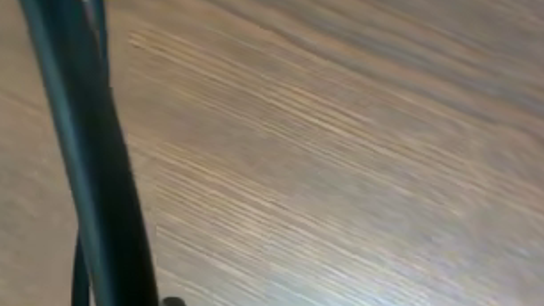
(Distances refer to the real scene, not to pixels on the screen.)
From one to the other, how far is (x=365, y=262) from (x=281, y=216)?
4.1 centimetres

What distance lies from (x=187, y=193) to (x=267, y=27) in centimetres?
8.2

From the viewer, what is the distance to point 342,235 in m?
0.268

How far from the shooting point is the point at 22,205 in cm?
26.0

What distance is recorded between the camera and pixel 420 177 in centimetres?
26.7

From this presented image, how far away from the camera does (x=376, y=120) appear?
0.863ft

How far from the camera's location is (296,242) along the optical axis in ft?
0.878

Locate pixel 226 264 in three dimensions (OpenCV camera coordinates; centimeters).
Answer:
(-2.2, 5.0, 26.7)

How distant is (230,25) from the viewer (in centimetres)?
25.6

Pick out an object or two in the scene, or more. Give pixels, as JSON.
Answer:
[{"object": "cable", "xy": [61, 70]}]

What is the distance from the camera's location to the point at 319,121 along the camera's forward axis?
262 mm

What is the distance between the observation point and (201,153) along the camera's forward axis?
26.1cm

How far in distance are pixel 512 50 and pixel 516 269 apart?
0.304 ft

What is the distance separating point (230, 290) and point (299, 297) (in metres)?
0.031

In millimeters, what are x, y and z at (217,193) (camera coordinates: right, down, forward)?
(-25, 18, 264)
